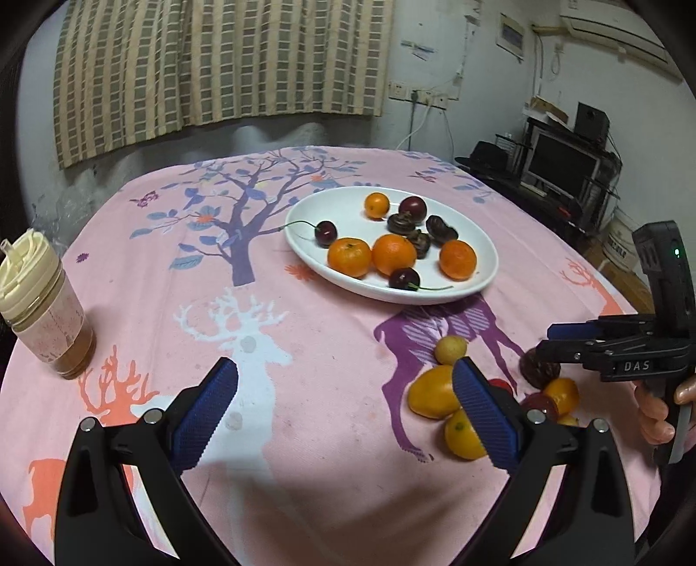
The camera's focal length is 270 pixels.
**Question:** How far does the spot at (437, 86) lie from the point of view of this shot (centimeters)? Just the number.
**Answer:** 98.8

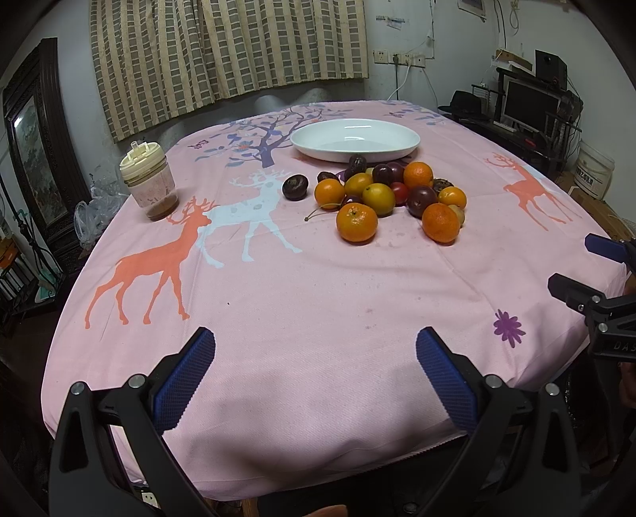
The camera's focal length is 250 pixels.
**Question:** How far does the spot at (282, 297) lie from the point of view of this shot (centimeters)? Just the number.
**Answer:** 20.9

